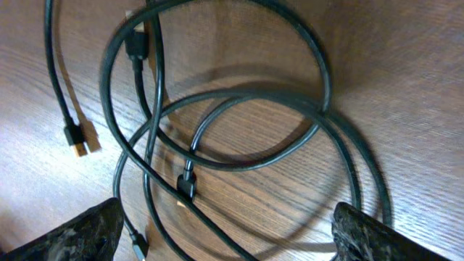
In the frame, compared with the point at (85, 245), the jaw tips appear higher.
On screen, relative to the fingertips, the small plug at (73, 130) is higher.
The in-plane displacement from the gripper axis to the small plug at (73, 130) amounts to 151 mm to the left and 23 mm down.
